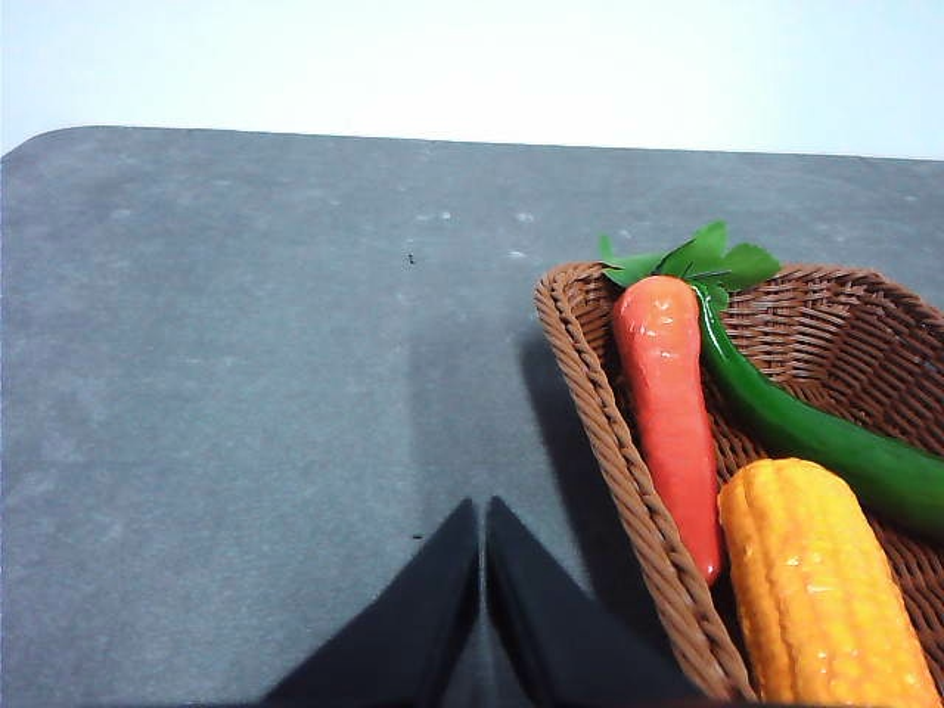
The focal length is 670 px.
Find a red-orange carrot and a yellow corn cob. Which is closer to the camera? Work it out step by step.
Red-orange carrot: at (657, 331), depth ~ 29.6 cm
Yellow corn cob: at (831, 637), depth ~ 17.9 cm
Depths: 17.9 < 29.6
Closer: yellow corn cob
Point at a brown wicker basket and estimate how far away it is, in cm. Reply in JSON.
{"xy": [844, 338], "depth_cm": 35.8}
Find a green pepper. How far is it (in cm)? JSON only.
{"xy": [896, 478], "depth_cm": 26.3}
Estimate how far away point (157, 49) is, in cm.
64.1
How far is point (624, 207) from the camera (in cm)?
60.0
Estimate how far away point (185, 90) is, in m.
0.67
